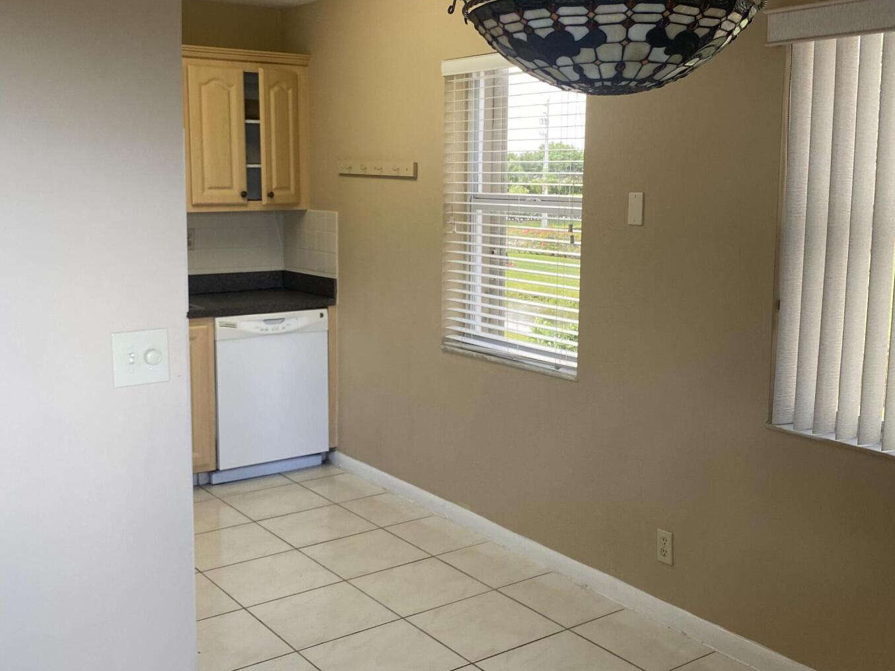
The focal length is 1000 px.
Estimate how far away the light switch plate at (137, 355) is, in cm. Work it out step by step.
Edges: (112, 357), (169, 357)
Physical size ≈ 14.2 cm
Size in pixels = 169 − 112 = 57 px
Distance from the camera = focal length × physical size / size in pixels = 1000 × 14.2 / 57 = 249.1 cm
